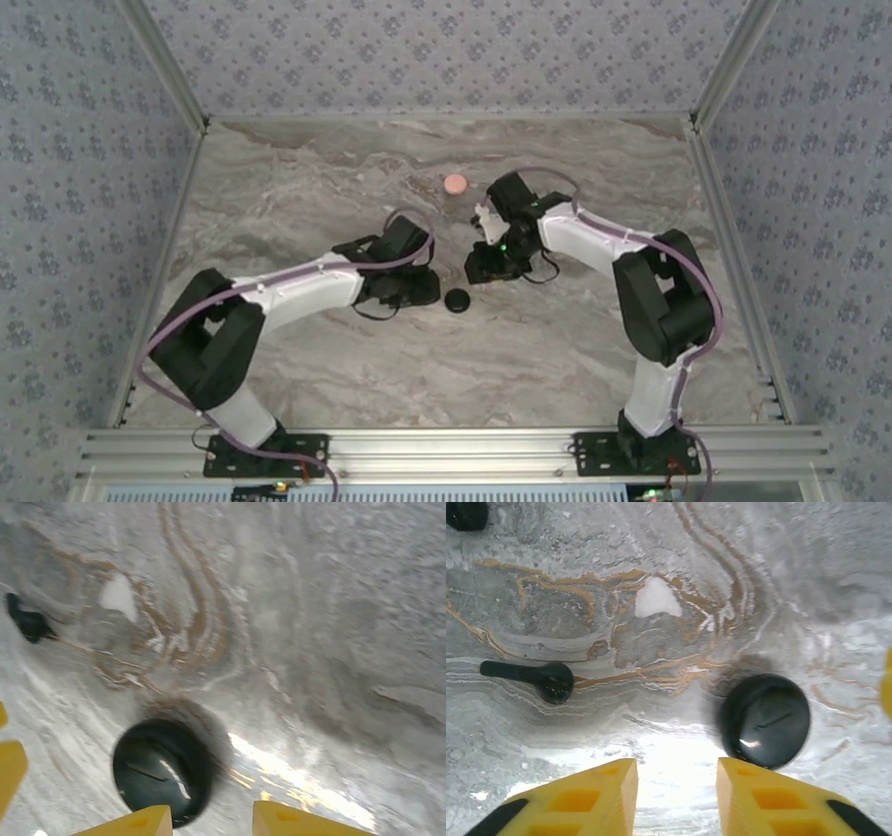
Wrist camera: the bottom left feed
move needed by the fingertips to reach the earbud at column 29, row 622, gripper frame
Use centimeters. Return JSON. Positive means right and down and forward.
Answer: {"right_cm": -9.1, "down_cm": -3.6, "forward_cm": 9.0}
After a 5 cm push forward along its pointing axis, is the end effector still shy of the case at column 162, row 770? Return JSON.
Answer: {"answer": false}
Tell me if the case at column 162, row 770 is further right than the fingers. Return JSON.
Answer: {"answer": false}
